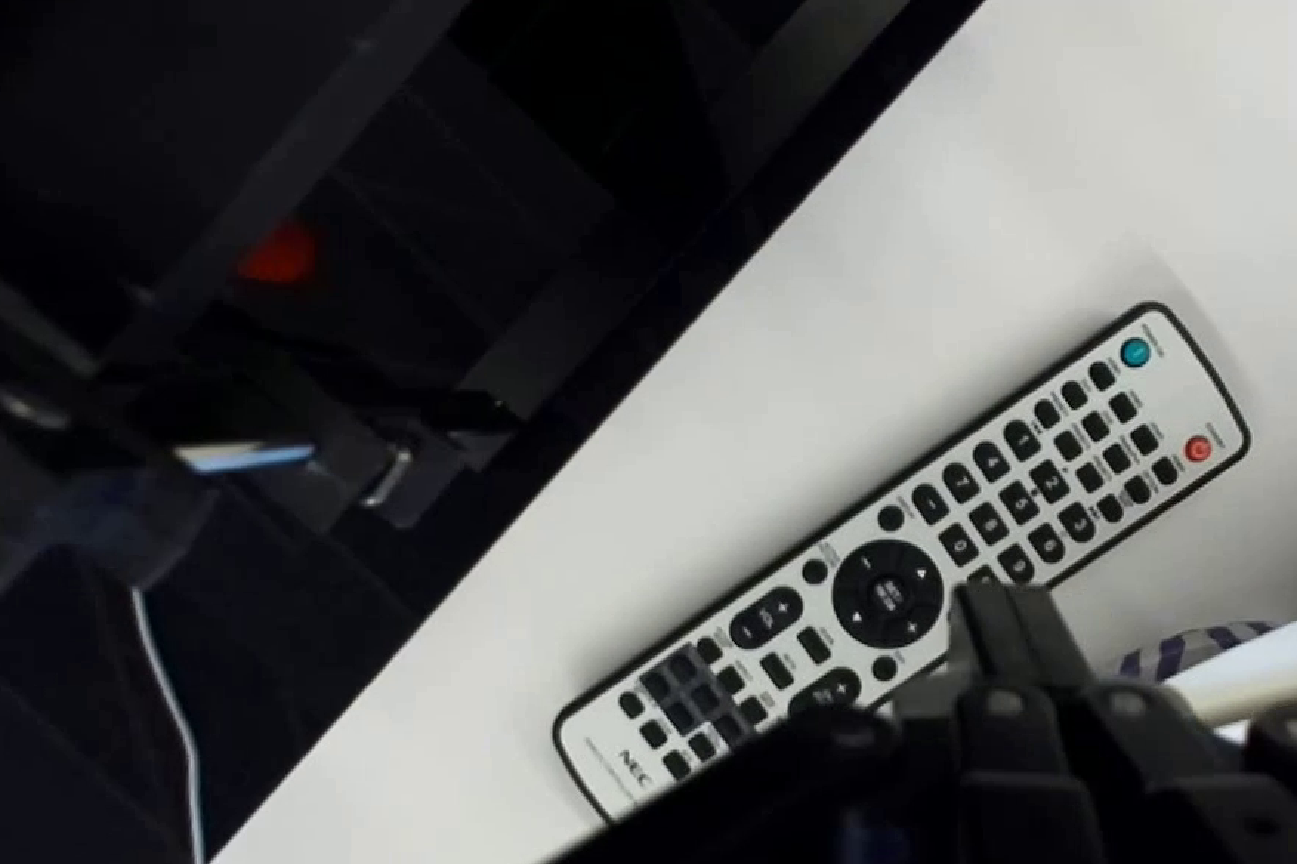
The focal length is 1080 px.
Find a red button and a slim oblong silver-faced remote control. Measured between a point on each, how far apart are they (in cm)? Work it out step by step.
Red button: at (1197, 450), depth ≈ 30.0 cm
Slim oblong silver-faced remote control: at (896, 571), depth ≈ 30.5 cm
Offset across the image ≈ 8.9 cm
Depth offset = 30.5 − 30.0 = 0.5 cm
Straight-line distance = √(offset across the image² + depth offset²) = √(8.9² + 0.5²) = 8.9 cm
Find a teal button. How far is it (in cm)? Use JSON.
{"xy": [1135, 352], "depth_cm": 29.7}
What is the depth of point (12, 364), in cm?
12.8
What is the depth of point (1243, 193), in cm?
30.2
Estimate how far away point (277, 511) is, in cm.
97.4
